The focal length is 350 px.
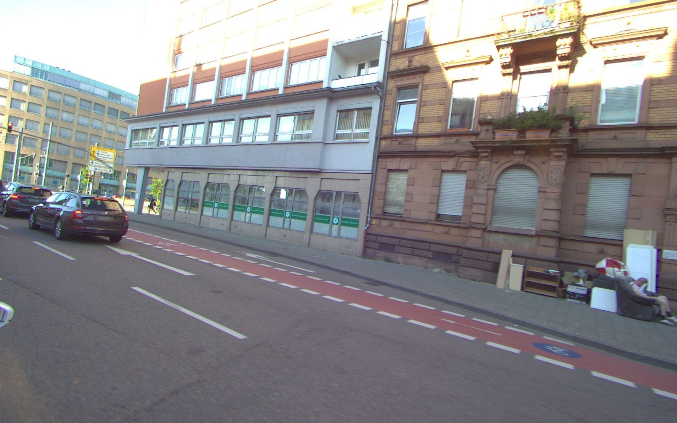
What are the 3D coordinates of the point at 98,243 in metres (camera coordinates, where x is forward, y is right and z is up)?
(11.23, -7.79, -0.70)

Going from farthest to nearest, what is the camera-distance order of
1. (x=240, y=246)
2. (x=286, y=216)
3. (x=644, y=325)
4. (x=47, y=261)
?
(x=286, y=216), (x=240, y=246), (x=644, y=325), (x=47, y=261)

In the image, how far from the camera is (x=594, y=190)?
39.1 ft

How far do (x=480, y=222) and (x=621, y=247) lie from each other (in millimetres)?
4321

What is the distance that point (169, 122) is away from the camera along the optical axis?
27.5 meters

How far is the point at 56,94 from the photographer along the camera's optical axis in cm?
7524

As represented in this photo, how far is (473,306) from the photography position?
8873 millimetres

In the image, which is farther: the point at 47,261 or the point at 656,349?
the point at 47,261

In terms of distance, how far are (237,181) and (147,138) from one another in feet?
42.1

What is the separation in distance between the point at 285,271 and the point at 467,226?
24.7 ft

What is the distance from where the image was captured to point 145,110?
101ft

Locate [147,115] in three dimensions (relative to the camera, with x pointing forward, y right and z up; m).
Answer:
(30.33, -16.81, 8.88)

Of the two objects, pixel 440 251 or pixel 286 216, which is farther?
pixel 286 216

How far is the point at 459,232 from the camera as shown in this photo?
14.3 metres

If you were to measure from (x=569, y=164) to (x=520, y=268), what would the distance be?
4.11 m

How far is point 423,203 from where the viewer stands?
15.3m

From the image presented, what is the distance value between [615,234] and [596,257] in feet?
3.15

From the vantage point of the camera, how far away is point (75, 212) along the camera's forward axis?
33.7ft

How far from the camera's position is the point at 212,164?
77.6 ft

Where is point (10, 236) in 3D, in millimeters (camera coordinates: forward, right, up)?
(10236, -9690, -435)

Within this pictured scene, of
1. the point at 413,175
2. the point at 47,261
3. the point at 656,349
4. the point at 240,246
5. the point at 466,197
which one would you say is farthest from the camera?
the point at 240,246

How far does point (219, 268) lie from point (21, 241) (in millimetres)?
5353

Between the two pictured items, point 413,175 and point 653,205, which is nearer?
point 653,205
